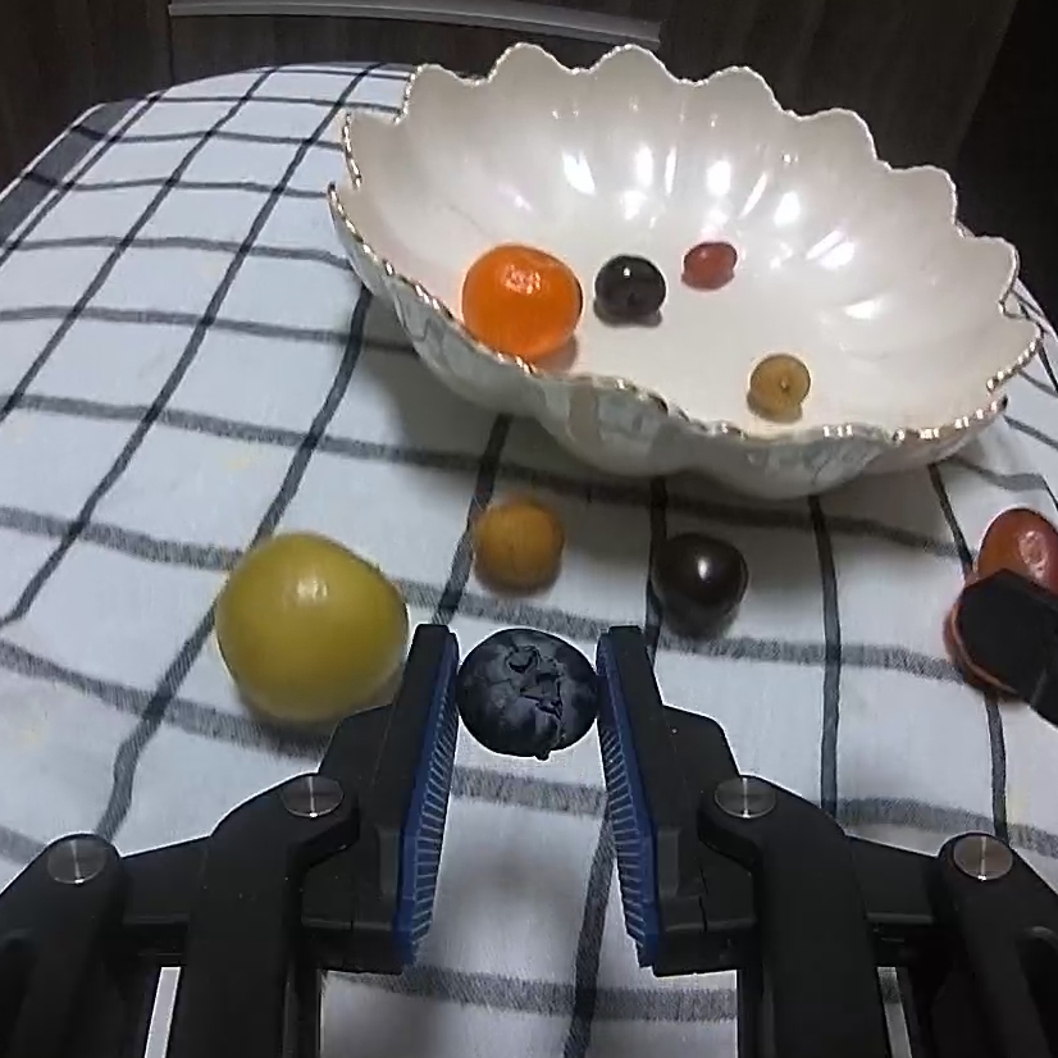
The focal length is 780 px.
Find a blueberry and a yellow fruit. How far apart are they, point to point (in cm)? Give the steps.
Blueberry: pixel (527, 691), depth ≈ 11.1 cm
Yellow fruit: pixel (309, 626), depth ≈ 17.0 cm
Gap across the image ≈ 5.0 cm
Depth gap = 17.0 - 11.1 = 5.9 cm
Distance = √(gap across the image² + depth gap²) = √(5.0² + 5.9²) = 7.7 cm
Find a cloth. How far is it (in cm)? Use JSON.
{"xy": [24, 374], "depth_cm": 26.0}
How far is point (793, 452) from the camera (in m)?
0.203
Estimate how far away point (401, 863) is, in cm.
7.3
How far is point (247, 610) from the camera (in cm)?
17.1
